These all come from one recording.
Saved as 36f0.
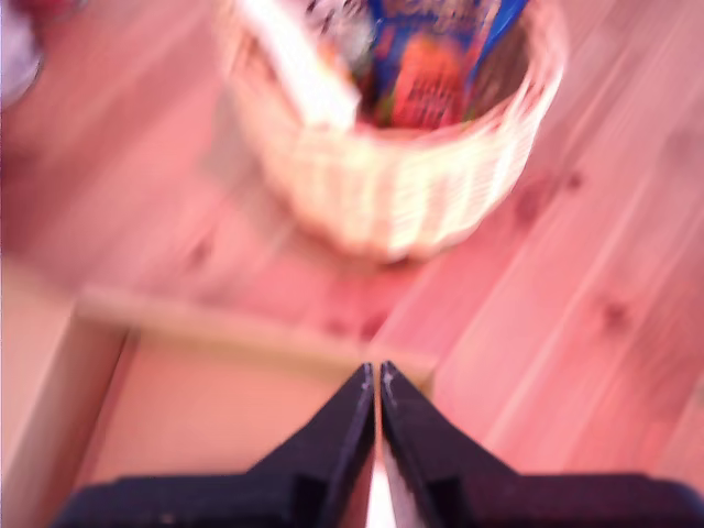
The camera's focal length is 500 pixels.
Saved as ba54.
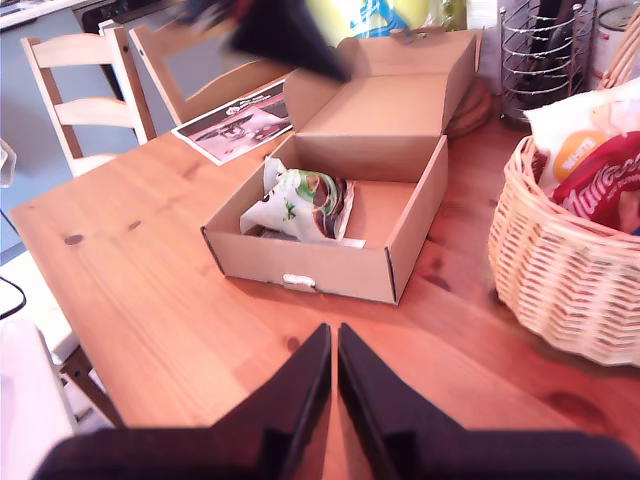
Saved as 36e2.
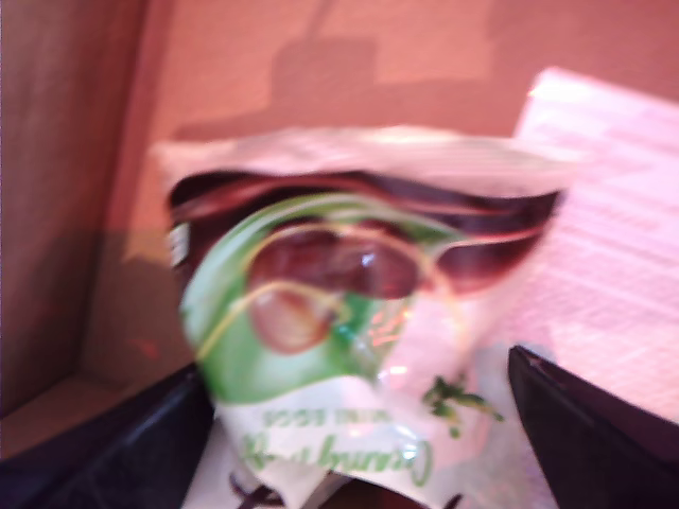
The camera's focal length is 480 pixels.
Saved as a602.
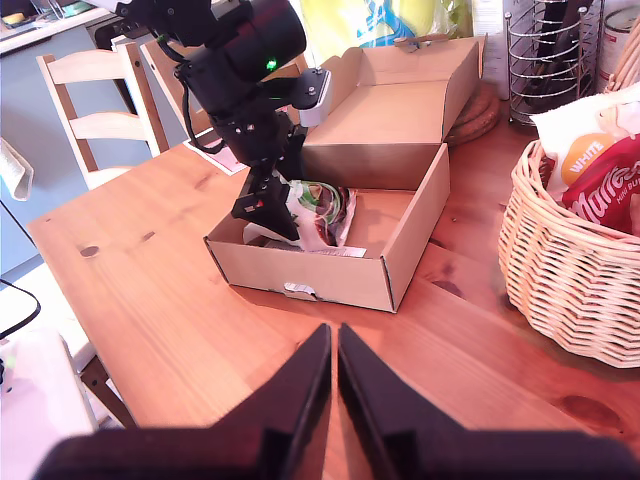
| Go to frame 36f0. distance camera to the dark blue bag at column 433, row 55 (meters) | 0.294 |
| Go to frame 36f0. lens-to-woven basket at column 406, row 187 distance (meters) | 0.242 |
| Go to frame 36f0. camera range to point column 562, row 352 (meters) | 0.328 |
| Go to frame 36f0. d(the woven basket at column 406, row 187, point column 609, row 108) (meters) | 0.244 |
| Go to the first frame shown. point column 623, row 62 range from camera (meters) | 0.406 |
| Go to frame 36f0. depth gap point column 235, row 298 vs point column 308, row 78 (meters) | 0.102 |
